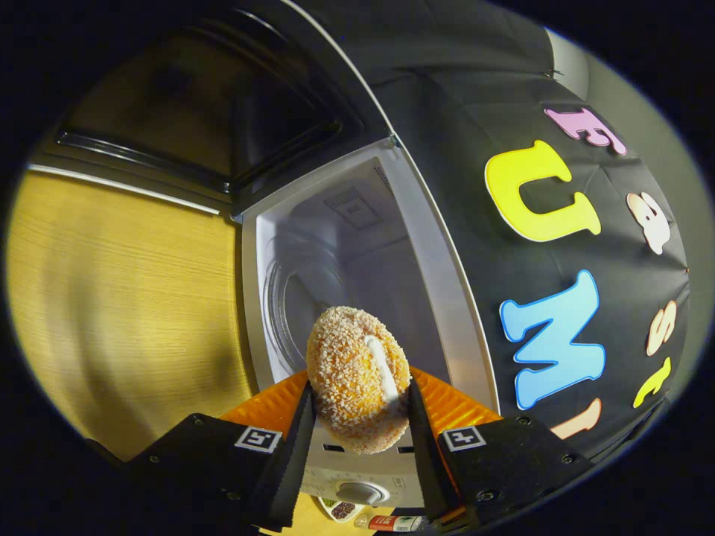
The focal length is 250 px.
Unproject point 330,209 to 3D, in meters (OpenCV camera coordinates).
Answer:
(-0.036, -0.089, 0.309)

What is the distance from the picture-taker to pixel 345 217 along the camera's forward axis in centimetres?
34.2

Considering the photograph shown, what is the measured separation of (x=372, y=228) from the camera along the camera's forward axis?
0.398 metres

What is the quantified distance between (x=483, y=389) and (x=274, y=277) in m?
0.241

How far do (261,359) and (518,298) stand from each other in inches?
21.54

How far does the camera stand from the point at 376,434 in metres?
0.091

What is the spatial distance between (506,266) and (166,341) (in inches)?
24.89

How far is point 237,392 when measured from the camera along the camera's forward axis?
0.195 m

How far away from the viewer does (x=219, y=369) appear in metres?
0.191

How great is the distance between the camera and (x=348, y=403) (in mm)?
96

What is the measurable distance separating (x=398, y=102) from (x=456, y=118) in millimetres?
179

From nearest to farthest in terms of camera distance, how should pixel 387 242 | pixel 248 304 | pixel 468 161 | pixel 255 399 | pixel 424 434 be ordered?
1. pixel 424 434
2. pixel 255 399
3. pixel 248 304
4. pixel 387 242
5. pixel 468 161

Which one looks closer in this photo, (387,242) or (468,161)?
(387,242)

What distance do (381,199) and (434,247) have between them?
6.57 inches

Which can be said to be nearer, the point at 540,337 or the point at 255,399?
the point at 255,399

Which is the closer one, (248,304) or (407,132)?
(248,304)

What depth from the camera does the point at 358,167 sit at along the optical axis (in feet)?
0.762

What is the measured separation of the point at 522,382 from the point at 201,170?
75.8 centimetres

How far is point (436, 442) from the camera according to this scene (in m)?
0.061

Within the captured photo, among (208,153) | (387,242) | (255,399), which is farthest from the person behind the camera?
(387,242)

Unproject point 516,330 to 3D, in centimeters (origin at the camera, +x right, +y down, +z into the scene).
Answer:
(37.9, 16.6, 45.7)

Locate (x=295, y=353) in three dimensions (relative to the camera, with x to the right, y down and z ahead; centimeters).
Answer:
(-6.9, 10.7, 23.9)

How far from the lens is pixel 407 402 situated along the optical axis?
10.4cm
